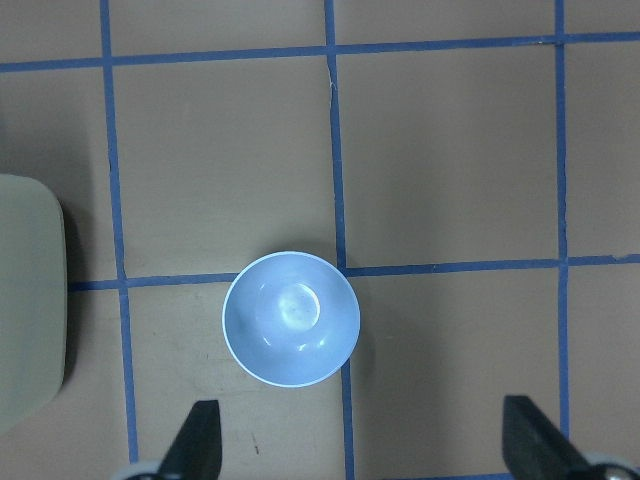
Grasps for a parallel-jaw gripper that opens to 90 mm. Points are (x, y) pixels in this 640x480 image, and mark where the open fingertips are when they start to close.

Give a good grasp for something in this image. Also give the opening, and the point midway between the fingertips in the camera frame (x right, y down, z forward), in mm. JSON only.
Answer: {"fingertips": [[319, 323], [363, 338]], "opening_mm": 49, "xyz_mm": [20, 93, 485]}

